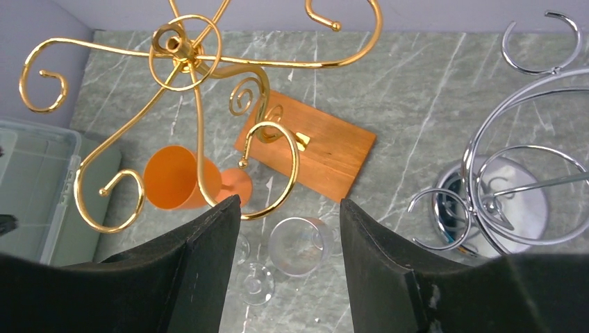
- How far must I translate sideways so my jaws align with the gold rack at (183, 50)?
- left by 2.9 in
- Give me the side offset to the curled hook at (457, 243), measured from the fingertips.
- right by 8.7 in
- From the camera, how far is the gold rack?
- 7.9 in
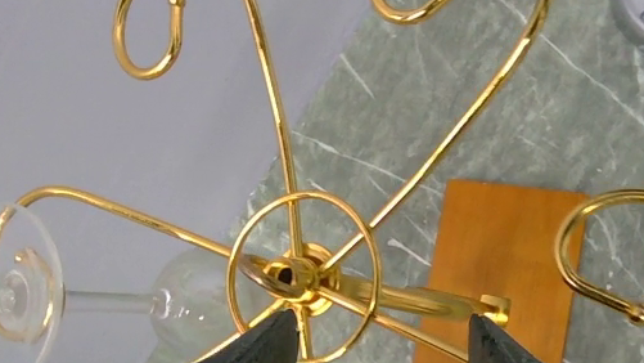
- How far must I translate sideways so my jaws align with the gold rack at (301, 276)?
- left by 1.0 in
- From the camera, how far is the gold rack?
- 7.0 in
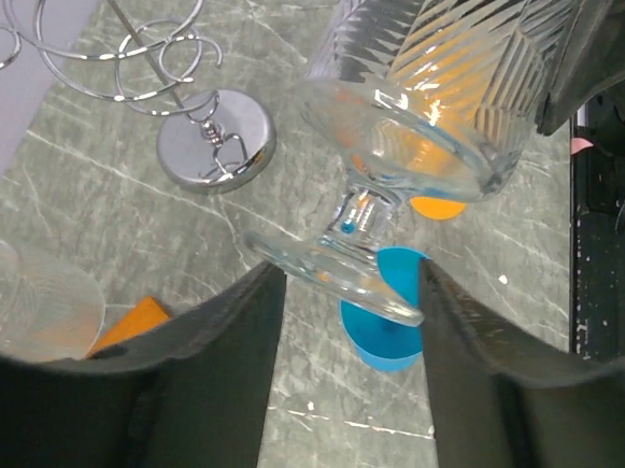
- How far must I translate sideways so my jaws align with the goblet at (423, 86)?
- right by 0.7 in
- From the camera, how far is the goblet at (423, 86)?
- 4.3 in
